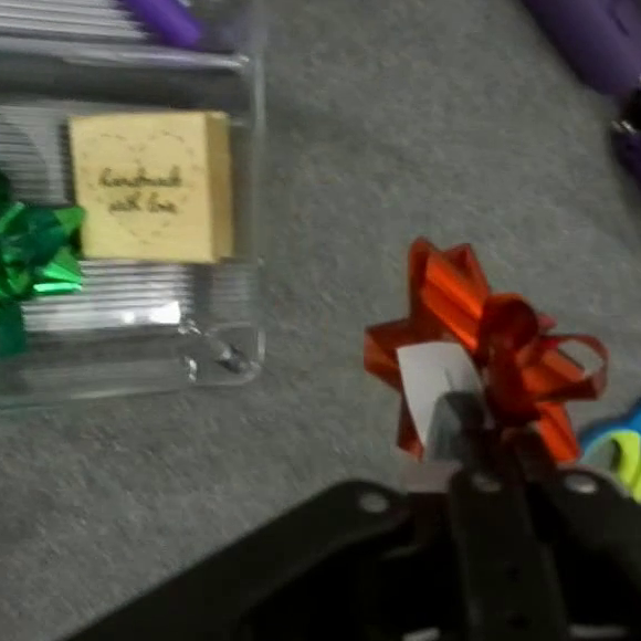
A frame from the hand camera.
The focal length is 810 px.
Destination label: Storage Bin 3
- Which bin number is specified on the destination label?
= The destination label specifies bin number 3.
- Estimate the distance between the camera and the square tan block located at (154, 187). Measure in cm. A rough figure will do. Just the number.
= 28
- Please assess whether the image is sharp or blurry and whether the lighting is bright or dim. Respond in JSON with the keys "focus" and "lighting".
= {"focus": "blurry", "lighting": "dim"}
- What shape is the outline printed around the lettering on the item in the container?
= The outline printed around the lettering is heart-shaped.
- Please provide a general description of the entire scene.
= A dark gripper reaches in from the bottom of the view towards a shiny orange-red ribbon bow on a grey surface. To the left, a clear container holds a green bow, a tan block printed with words and a purple object. Other purple items and a blue and yellow-green object are partly visible along the right side.
- width of the square tan block located at (154, 187) in cm? A rough figure will do. Just the number.
= 6
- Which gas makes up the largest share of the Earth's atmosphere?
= Nitrogen makes up the largest share of the Earth's atmosphere.
